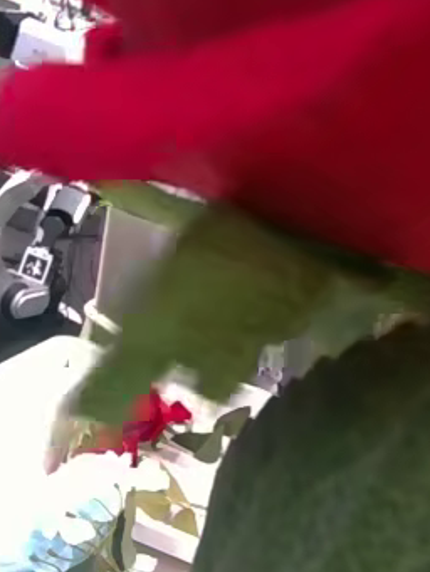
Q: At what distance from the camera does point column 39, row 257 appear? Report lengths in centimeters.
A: approximately 211 cm
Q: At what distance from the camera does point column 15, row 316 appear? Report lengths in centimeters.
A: approximately 239 cm
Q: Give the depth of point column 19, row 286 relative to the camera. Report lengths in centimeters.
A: approximately 240 cm
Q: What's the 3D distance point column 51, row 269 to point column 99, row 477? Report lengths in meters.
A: approximately 1.72 m
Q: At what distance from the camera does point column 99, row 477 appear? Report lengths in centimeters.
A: approximately 51 cm
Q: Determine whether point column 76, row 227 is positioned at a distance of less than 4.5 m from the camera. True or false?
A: true
